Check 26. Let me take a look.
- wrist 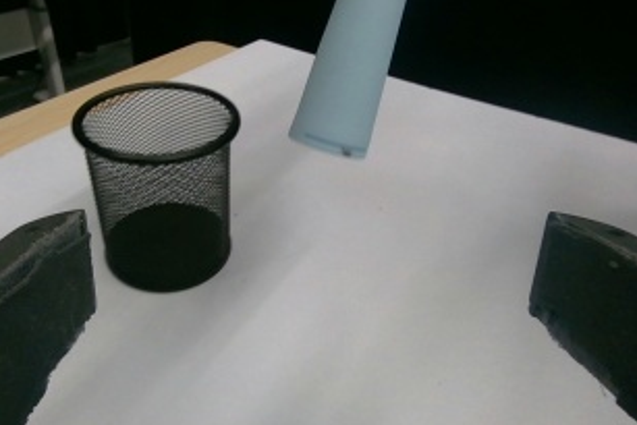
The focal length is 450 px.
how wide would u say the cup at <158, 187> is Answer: 74 millimeters
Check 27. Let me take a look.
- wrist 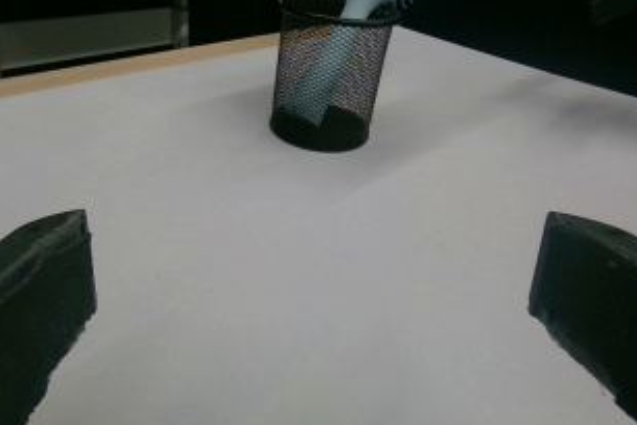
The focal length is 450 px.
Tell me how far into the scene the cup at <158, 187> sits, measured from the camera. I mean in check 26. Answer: 228 millimeters
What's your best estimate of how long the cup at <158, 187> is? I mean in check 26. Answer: 128 millimeters
